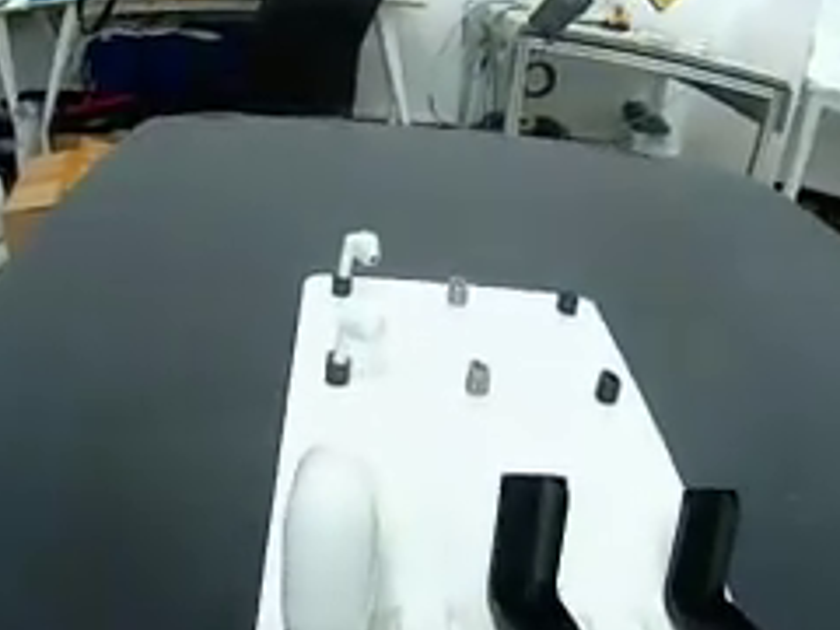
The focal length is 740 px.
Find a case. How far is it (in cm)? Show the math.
Position in the image: (330, 547)
Opposite edges: (285, 551), (376, 551)
Apparent size = 376 − 285 = 91 px
Actual size ≈ 2.2 cm
Depth = focal length × actual size / apparent size = 740 × 2.2 / 91 = 17.9 cm
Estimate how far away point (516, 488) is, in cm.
21.1
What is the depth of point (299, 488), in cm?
17.7
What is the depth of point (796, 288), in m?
0.471
